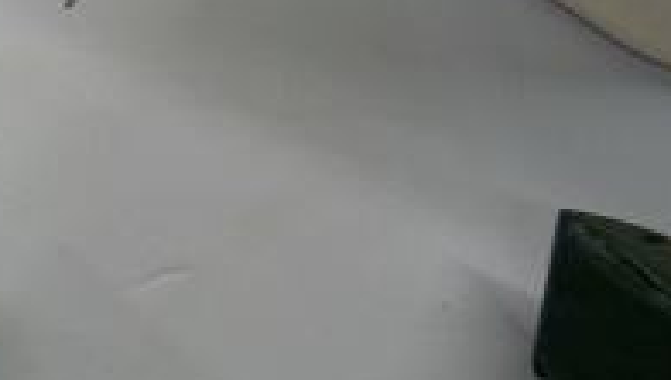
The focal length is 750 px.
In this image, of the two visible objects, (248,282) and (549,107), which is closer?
(248,282)

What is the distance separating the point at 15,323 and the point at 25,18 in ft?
0.184

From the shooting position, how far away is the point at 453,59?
0.439 feet

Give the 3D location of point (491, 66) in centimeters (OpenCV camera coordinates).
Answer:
(2.5, -2.1, 13.4)

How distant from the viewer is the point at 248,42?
129 mm

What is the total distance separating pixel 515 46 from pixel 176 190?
65mm

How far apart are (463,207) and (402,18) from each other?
0.123ft

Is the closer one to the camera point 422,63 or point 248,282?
point 248,282

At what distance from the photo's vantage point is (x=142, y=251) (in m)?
0.107

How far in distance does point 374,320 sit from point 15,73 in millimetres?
70

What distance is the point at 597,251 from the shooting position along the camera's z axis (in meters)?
0.085

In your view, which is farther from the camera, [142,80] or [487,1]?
[487,1]

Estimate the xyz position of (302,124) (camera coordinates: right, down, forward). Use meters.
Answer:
(-0.006, -0.010, 0.122)

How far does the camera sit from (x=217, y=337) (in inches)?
4.04

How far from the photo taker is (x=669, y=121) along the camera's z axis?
0.135 metres

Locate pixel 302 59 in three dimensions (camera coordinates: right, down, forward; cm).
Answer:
(-0.6, -2.2, 12.9)

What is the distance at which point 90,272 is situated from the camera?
0.104 metres

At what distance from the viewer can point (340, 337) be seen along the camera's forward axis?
0.106 meters

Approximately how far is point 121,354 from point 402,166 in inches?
2.06

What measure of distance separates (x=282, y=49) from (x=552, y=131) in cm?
4.6

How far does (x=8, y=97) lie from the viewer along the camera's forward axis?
0.378 ft
